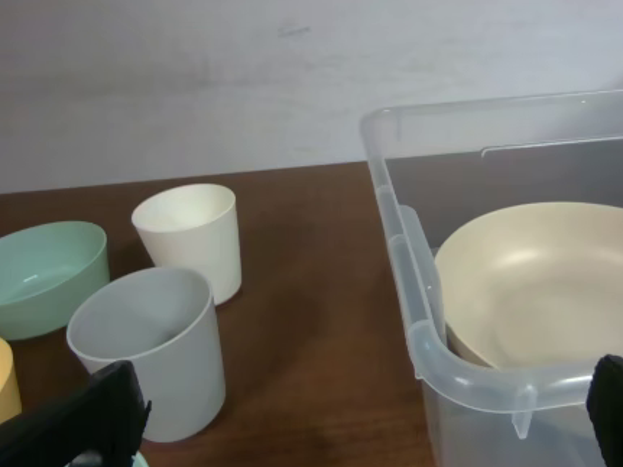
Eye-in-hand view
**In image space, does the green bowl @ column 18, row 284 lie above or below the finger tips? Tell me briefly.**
In the image, the green bowl @ column 18, row 284 is above the finger tips.

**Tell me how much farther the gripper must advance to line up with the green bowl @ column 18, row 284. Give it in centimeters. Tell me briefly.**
Roughly 27.2 centimetres.

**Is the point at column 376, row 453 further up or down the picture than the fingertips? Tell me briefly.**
The point at column 376, row 453 is further down in the picture.

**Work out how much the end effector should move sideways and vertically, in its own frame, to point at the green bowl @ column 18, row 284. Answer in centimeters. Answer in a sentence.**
The gripper should go 31.4 centimetres to the left and 16.1 centimetres down.

